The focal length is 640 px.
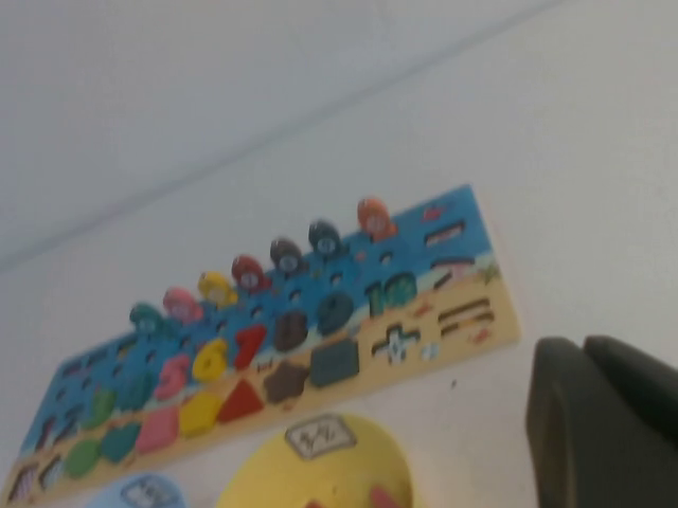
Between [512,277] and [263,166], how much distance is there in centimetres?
44.4

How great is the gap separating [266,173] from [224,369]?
1.079 feet

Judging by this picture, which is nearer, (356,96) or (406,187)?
(406,187)

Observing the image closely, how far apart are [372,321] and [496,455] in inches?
5.81

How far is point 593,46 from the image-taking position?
0.584 m

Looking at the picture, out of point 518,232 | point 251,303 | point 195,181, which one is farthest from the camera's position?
point 195,181

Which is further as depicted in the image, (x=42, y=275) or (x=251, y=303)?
(x=42, y=275)

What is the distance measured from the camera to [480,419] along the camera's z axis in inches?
13.98

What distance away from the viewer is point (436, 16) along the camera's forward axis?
2.383ft

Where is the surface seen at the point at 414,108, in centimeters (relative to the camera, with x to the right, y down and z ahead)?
(9.0, -16.4, 68.7)

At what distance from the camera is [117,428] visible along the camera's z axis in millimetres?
537

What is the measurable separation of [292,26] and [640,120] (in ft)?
1.351

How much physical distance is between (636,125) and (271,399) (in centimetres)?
33.0

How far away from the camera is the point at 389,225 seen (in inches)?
20.59

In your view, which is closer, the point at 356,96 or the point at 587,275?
the point at 587,275

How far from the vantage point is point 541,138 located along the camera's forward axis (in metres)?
0.522

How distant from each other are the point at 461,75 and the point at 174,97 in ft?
1.150

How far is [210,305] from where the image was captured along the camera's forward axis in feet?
1.951

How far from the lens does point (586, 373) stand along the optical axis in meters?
0.097

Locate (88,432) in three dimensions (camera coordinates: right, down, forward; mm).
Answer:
(-209, 148, 557)

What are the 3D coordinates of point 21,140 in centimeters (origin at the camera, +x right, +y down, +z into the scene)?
(-39.8, -15.7, 83.3)

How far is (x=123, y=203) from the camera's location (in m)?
0.900

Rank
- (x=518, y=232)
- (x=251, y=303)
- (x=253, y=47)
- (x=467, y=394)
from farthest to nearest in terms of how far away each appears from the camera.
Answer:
(x=253, y=47) > (x=251, y=303) > (x=518, y=232) > (x=467, y=394)
